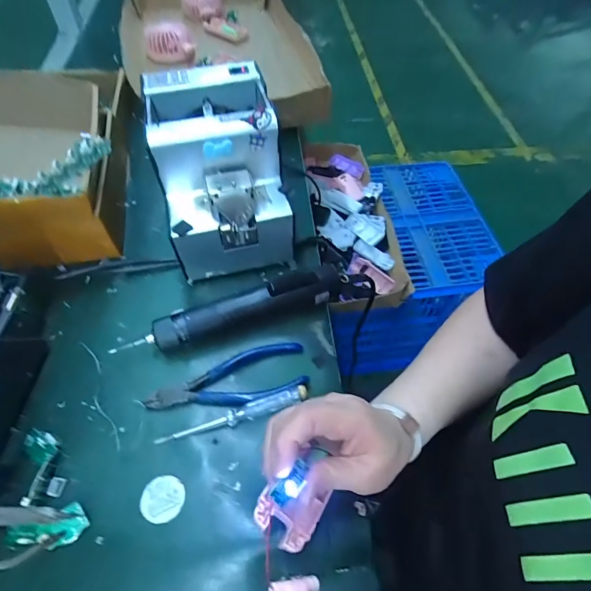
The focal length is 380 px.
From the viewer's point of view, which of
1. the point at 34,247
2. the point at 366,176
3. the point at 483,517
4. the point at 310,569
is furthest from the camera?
the point at 366,176

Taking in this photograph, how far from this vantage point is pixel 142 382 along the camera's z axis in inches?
14.19

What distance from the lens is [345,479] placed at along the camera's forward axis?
26.2 centimetres

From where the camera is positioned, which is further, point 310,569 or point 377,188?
point 377,188

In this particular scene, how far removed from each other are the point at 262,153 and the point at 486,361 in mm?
297

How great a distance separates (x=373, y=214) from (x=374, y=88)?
1.524m

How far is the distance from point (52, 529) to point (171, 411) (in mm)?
118

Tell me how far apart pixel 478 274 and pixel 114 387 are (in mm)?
799

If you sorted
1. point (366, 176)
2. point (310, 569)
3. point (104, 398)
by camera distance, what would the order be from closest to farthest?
point (310, 569)
point (104, 398)
point (366, 176)

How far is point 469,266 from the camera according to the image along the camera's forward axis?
884 millimetres

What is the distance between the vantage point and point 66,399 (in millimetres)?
349

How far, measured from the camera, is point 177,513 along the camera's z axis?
302 millimetres

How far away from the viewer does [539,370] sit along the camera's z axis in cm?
23.9

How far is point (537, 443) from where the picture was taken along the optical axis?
0.734ft

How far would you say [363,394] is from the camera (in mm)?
1194

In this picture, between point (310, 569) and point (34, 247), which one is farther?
point (34, 247)

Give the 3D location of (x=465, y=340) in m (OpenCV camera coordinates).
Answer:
(0.175, 0.046, 0.387)

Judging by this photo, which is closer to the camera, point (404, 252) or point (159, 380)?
point (159, 380)

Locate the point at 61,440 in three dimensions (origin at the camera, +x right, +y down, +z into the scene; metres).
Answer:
(-0.206, 0.127, 0.331)

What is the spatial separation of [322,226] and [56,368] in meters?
0.614

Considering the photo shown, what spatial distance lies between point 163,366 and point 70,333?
0.339 feet

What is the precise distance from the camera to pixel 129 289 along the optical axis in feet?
1.381

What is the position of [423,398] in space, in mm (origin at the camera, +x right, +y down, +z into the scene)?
(118, 95, 346)
